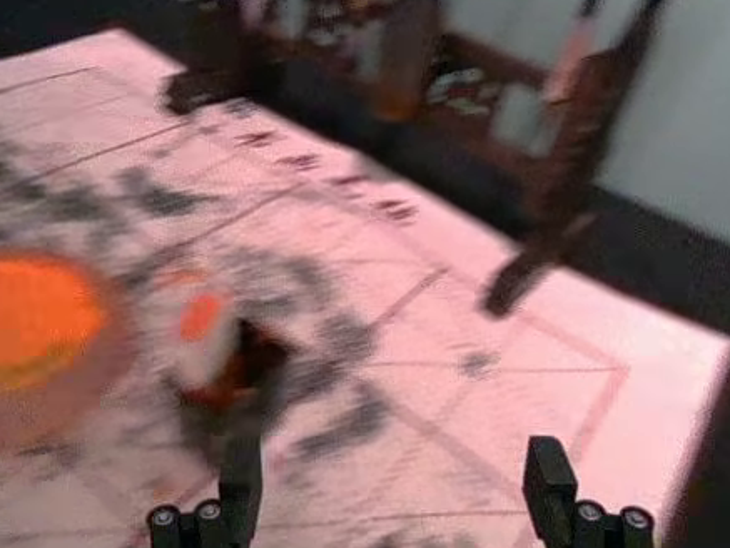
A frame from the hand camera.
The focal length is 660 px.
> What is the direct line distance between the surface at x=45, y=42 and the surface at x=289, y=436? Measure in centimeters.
38.4 cm
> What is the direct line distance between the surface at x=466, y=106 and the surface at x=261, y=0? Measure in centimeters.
15.6 cm
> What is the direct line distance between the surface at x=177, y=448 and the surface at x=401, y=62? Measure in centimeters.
20.6 cm
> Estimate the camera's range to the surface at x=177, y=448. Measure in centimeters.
24.3 cm
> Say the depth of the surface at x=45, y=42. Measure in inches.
18.8 in
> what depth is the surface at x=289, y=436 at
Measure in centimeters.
25.3 cm
